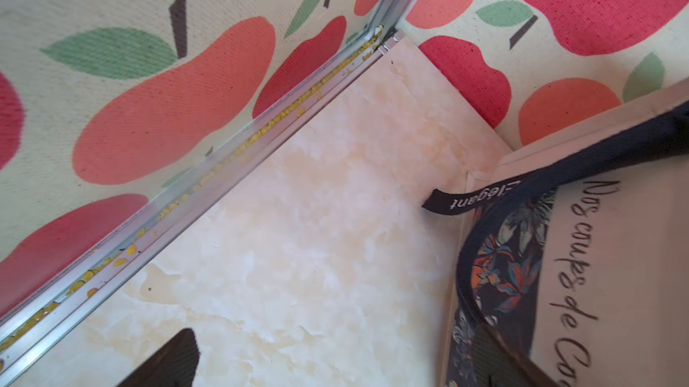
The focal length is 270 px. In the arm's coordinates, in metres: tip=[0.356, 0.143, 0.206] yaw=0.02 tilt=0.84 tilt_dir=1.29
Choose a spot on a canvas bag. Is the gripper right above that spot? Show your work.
Canvas bag: at (591, 277)
Spot straight below the gripper: (270, 303)
Offset right in the picture: about 0.181 m
Offset up in the picture: about 0.020 m
Picture right, in the arm's axes = (cos(yaw), sin(yaw)) = (cos(0.02), sin(0.02)) = (1.000, 0.020)
Picture up, in the arm's axes = (-sin(yaw), cos(yaw)) = (-0.020, 1.000)
Move = offset right * picture right + offset up * picture up = 0.181 * (1.000, 0.020) + 0.020 * (-0.020, 1.000) = (0.181, 0.024) m
Goal = tip + move = (0.356, 0.143) + (0.181, 0.024) = (0.537, 0.167) m
Distance to move = sqrt(0.181^2 + 0.024^2) = 0.183 m
Lined up (within 0.02 m)? 0.183 >= 0.02, so no
